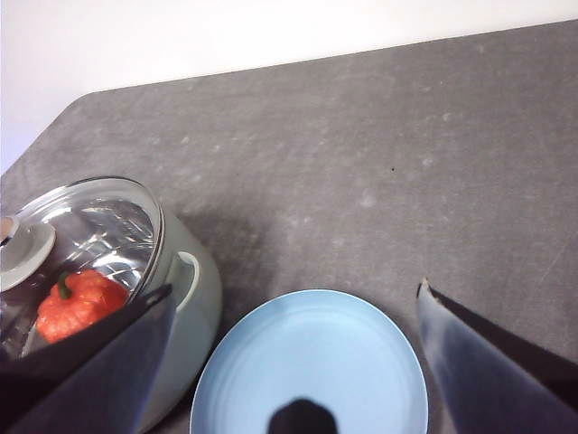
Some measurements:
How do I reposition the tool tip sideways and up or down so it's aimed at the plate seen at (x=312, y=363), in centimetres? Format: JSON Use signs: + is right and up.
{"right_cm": 1.5, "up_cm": -18.7}

